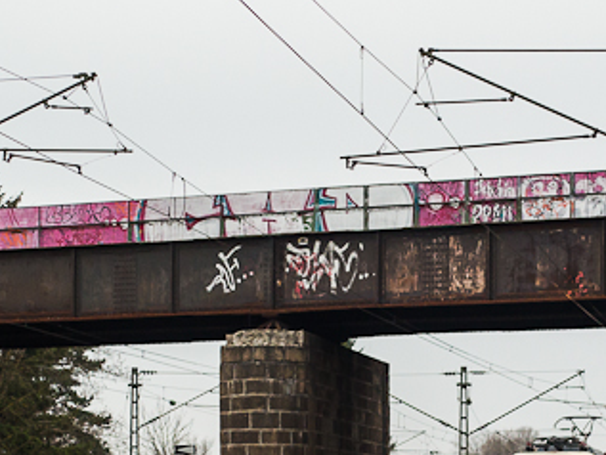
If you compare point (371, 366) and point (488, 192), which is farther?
point (371, 366)

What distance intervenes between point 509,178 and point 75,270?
29.8ft

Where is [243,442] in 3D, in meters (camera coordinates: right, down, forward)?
(-1.16, 4.21, 29.97)

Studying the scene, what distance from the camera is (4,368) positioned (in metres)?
59.8

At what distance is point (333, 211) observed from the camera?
1200 inches

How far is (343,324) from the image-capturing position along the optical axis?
107ft

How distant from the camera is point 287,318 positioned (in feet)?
102

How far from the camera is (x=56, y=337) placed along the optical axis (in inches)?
1349

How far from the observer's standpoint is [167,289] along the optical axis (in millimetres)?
31150

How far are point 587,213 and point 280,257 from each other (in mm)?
6106

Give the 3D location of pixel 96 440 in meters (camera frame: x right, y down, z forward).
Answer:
(-9.00, 9.31, 67.11)

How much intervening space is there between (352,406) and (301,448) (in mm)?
4119

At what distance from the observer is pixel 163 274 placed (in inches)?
1229

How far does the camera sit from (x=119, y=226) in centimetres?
3193

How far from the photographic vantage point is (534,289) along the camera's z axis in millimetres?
29264

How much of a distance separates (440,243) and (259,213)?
381 cm

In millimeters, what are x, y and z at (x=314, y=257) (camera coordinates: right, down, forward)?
(232, 590, 30405)

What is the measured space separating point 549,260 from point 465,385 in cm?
1946

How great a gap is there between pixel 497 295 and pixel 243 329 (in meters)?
5.52
